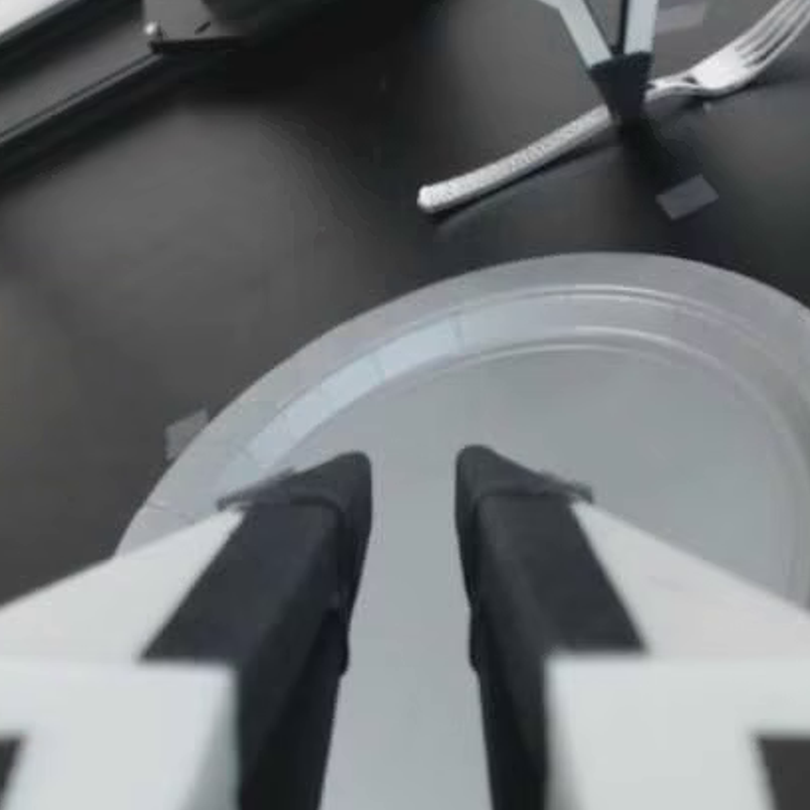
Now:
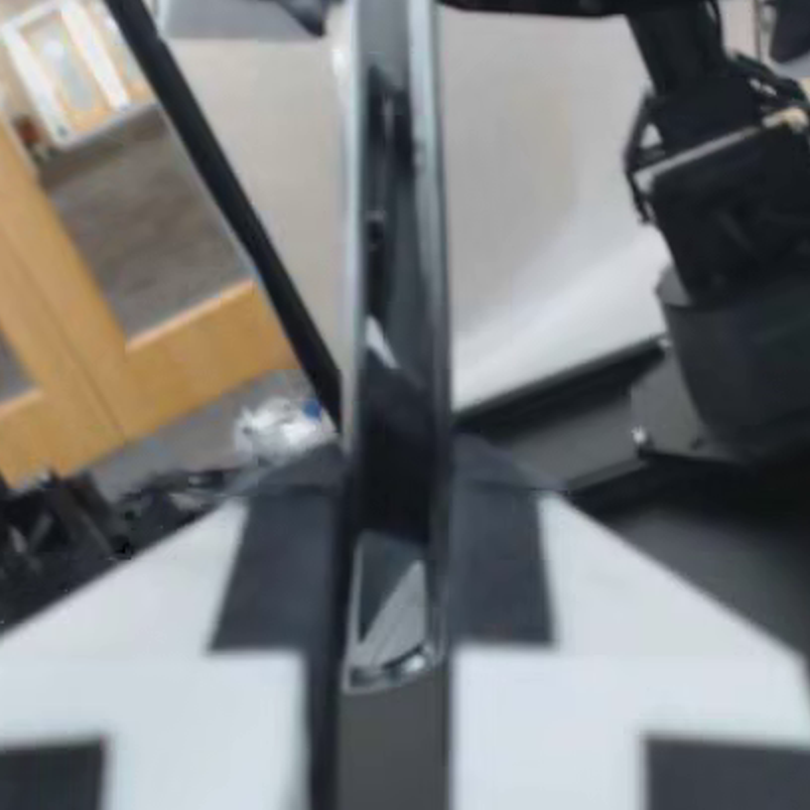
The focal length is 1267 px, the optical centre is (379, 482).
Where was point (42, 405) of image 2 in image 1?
out of view
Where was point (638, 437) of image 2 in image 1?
[149, 31]
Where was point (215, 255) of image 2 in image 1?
out of view
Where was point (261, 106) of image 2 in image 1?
out of view
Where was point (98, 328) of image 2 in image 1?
out of view
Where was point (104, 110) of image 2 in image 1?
out of view
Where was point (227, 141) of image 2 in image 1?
out of view
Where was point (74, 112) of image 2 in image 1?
out of view
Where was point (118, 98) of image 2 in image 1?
out of view
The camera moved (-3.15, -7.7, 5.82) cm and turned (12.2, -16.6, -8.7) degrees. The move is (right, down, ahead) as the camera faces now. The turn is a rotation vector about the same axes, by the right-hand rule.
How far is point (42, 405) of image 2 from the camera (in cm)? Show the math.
Match in image 1: out of view, so can't triangulate
Depth: about 410.1 cm
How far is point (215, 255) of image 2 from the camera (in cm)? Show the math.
Match in image 1: out of view, so can't triangulate
Depth: about 419.9 cm
